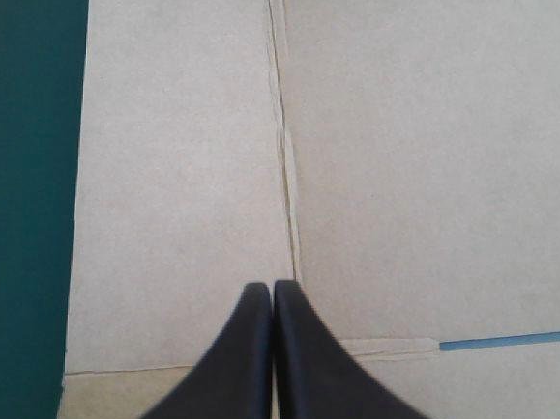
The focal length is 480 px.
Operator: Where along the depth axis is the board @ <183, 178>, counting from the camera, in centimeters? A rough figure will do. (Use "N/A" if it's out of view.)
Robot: Roughly 26 cm
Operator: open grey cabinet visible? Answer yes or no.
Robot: No
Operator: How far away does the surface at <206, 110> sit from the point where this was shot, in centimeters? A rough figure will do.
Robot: Roughly 27 cm
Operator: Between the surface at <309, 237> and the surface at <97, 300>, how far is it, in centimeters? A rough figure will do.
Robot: Roughly 12 cm
